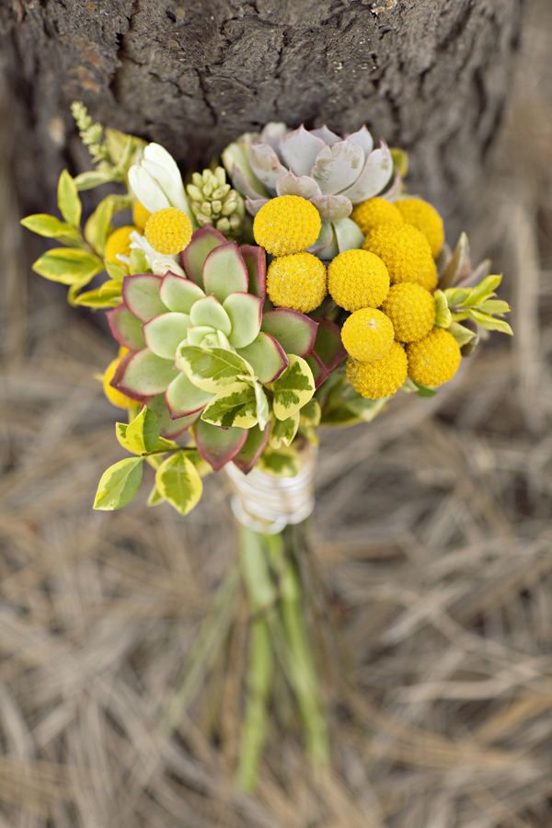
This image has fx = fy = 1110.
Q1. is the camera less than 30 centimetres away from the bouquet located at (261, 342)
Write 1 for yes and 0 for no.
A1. 0

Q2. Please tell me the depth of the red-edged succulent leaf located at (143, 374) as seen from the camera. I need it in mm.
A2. about 458 millimetres

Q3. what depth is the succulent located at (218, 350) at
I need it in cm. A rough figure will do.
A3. about 43 centimetres

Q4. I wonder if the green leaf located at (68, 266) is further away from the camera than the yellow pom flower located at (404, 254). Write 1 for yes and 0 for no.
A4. 1

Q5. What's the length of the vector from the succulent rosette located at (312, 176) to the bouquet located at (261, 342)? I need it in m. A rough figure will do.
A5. about 0.08 metres

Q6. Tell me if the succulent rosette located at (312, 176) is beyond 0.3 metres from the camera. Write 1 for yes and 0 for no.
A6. 1

